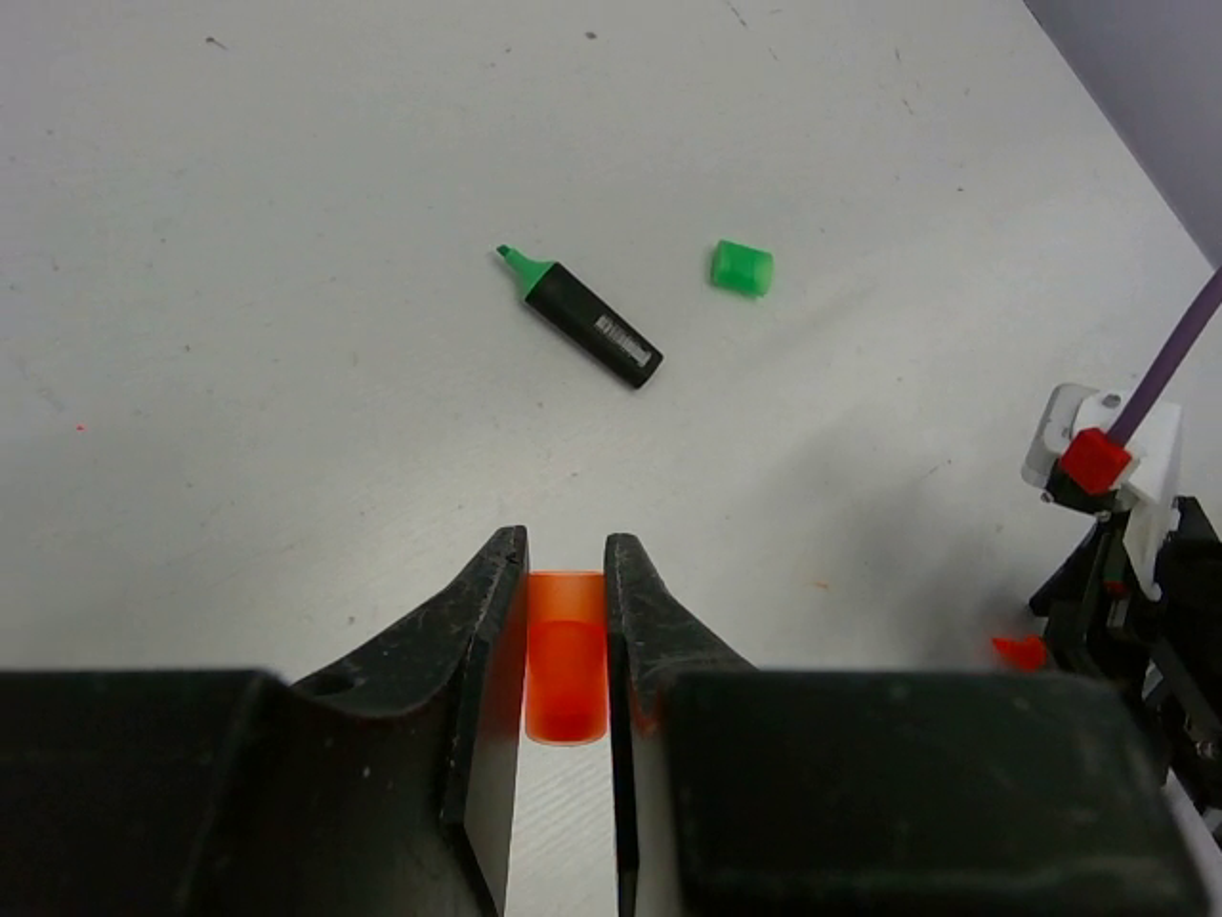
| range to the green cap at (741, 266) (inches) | 16.4 |
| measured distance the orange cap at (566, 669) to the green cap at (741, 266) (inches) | 13.5 |
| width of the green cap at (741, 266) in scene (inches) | 1.4 |
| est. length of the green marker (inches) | 3.9 |
